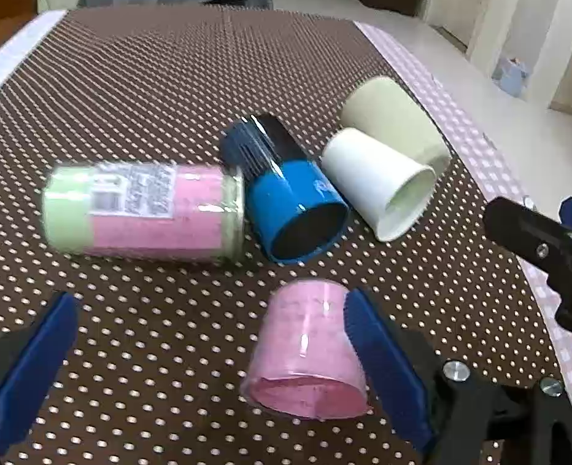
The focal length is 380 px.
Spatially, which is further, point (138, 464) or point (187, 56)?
point (187, 56)

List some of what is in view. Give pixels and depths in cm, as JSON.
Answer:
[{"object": "white cup", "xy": [381, 180], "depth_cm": 28.9}, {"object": "blue-and-black cup", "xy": [286, 196], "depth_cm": 25.3}, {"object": "small pink cup", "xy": [307, 355], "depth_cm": 18.1}, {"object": "dotted brown tablecloth", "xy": [145, 88], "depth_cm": 41.7}, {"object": "pale green cup", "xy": [393, 122], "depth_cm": 34.0}, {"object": "tall pink-and-green cup", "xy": [145, 217], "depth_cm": 22.0}]

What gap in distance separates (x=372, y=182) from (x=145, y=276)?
0.187 metres

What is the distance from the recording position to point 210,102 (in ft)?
1.364

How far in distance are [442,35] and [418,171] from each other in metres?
3.896

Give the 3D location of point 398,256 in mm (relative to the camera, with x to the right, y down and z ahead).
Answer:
(98, 22, 318)

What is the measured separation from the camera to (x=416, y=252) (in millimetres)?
327

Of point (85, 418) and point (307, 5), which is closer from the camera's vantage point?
point (85, 418)

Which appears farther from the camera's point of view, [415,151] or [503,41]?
[503,41]

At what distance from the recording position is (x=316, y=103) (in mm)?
454

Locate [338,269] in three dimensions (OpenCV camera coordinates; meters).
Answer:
(0.042, 0.029, 0.297)

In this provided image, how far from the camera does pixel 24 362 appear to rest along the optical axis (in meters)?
0.068

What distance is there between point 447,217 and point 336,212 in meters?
0.160

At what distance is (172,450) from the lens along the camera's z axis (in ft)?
0.608

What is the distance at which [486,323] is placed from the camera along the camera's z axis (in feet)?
0.940

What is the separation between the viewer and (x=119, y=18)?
0.565 metres

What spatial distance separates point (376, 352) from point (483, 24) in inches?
140.37

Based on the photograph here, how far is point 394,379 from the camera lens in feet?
0.287
